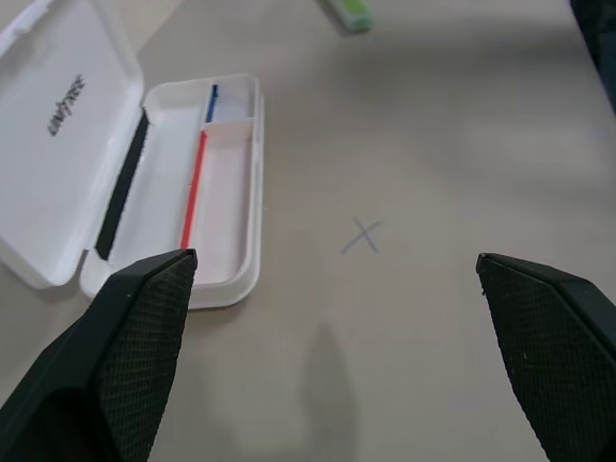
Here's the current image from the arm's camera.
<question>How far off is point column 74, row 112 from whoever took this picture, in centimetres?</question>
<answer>23.3 cm.</answer>
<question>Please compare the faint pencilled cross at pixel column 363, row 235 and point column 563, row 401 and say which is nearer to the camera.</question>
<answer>Point column 563, row 401 is closest.</answer>
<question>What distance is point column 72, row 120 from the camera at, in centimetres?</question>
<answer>It's roughly 23.0 cm from the lens.</answer>
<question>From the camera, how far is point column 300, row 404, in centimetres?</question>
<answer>Maybe 18.3 cm.</answer>
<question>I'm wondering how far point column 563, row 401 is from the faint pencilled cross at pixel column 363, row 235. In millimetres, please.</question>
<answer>Close to 172 mm.</answer>
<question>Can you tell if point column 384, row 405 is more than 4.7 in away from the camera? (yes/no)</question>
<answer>Yes</answer>
